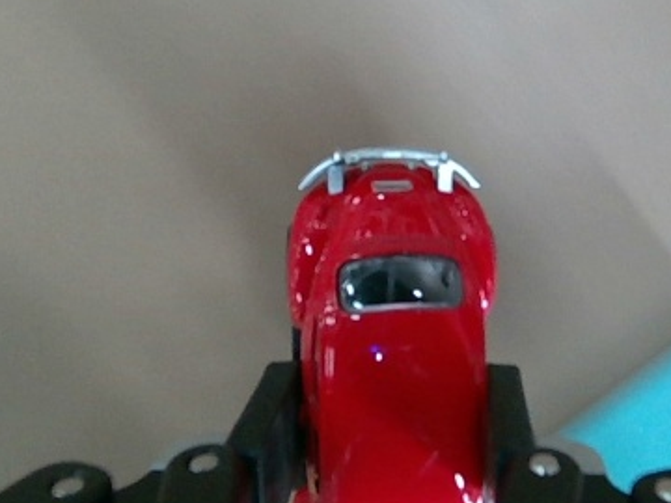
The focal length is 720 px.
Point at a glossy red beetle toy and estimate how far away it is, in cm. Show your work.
Location: (392, 269)
Endpoints: (302, 369), (485, 369)
Span in pixels = 485 − 302 = 183 px
Actual span ≈ 3.7 cm
Distance = focal length × actual span / span in pixels = 720 × 3.7 / 183 = 14.6 cm
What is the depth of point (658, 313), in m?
0.333
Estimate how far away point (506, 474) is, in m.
0.119
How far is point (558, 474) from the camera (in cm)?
11.4
